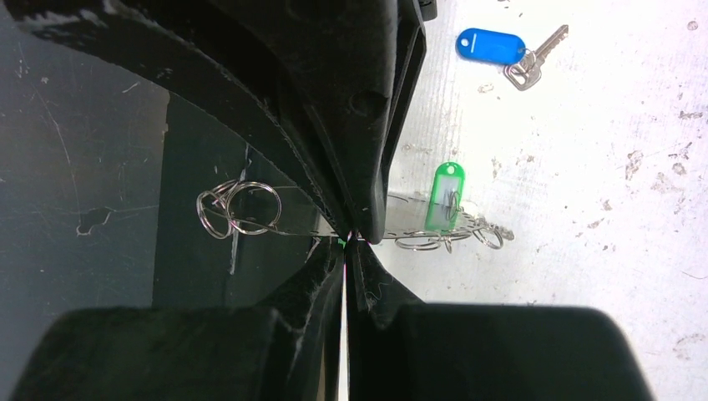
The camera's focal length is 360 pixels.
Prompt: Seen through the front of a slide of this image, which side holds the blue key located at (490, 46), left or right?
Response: right

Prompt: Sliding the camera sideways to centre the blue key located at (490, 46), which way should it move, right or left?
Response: right

